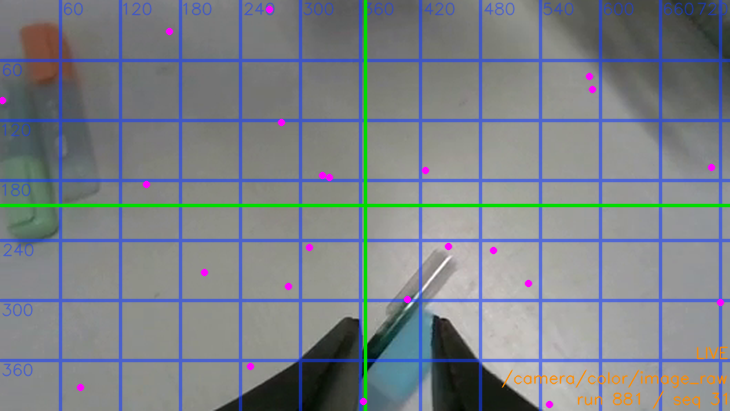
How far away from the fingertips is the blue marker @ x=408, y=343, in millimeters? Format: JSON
{"result_mm": 121}
